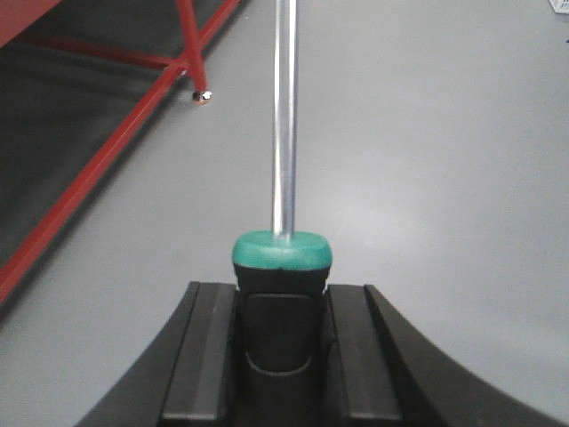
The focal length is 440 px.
pixel (x=36, y=203) range from camera - 1.49 meters
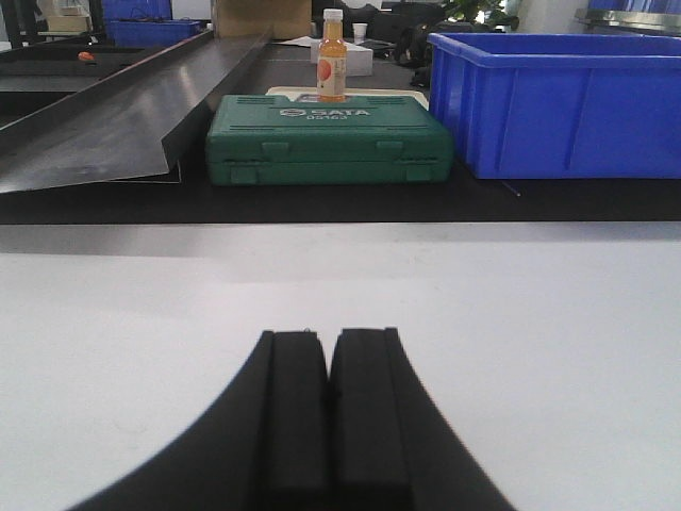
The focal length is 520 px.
pixel (x=46, y=186) range from camera - 0.62 meters
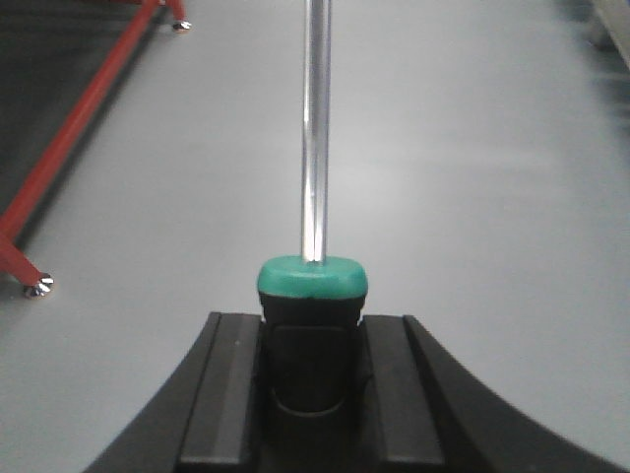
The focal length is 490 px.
pixel (x=426, y=37) range from camera - 2.12 meters
